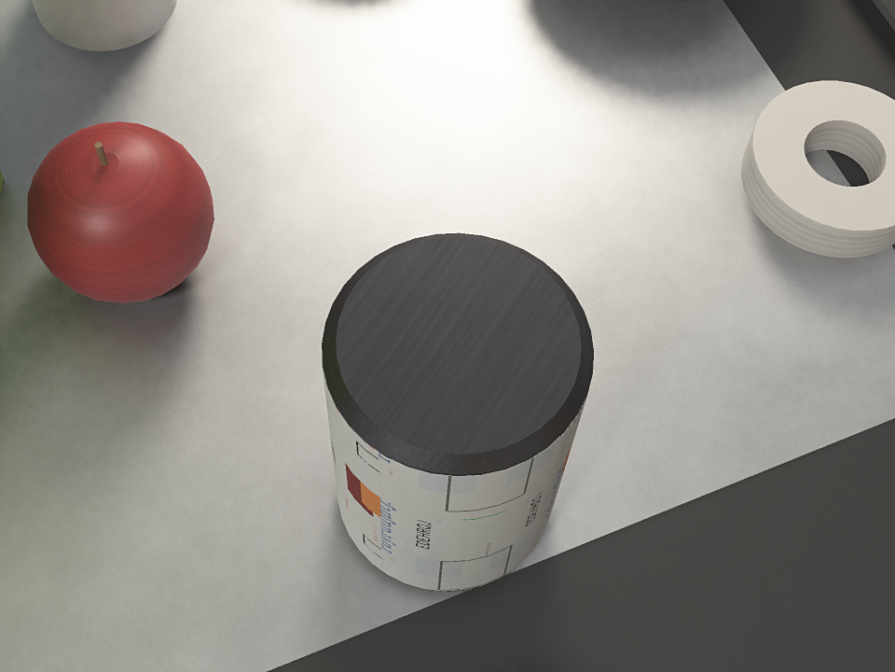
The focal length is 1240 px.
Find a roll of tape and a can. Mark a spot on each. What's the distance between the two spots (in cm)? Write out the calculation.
Roll of tape: at (805, 194), depth: about 47.2 cm
Can: at (452, 405), depth: about 32.4 cm
Difference in the image plane: about 15.3 cm
Depth difference = 47.2 - 32.4 = 14.8 cm
Straight-line distance = sqrt(difference in the image plane^2 + depth difference^2) = sqrt(15.3^2 + 14.8^2) = 21.3 cm
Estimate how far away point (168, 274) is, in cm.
43.2
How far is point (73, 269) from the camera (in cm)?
42.3
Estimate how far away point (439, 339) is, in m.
0.33
